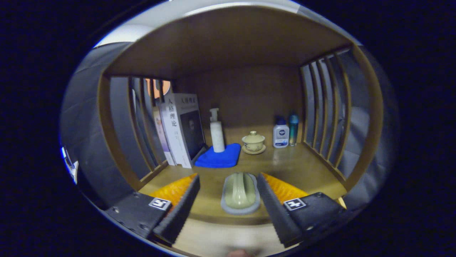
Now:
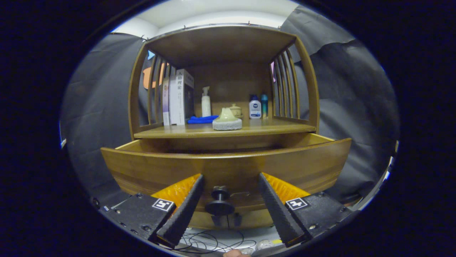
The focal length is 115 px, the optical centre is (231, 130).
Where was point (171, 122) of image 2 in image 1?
[176, 162]
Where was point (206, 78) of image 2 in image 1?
[215, 92]
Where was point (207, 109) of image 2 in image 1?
[218, 141]
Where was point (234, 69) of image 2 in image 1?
[251, 78]
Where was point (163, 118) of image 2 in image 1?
[165, 157]
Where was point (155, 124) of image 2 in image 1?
[157, 168]
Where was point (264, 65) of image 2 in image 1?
[294, 69]
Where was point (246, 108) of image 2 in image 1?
[270, 135]
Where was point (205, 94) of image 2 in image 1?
[214, 119]
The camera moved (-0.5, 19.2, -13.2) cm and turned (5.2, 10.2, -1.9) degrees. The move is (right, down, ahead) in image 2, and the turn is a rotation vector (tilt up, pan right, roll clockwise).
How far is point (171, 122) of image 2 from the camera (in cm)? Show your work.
Same point in image 1: (176, 162)
Lens distortion: too large to triangulate
Depth: about 43.5 cm
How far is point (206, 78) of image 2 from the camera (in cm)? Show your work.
Same point in image 1: (215, 92)
Lens distortion: too large to triangulate
Depth: about 55.2 cm
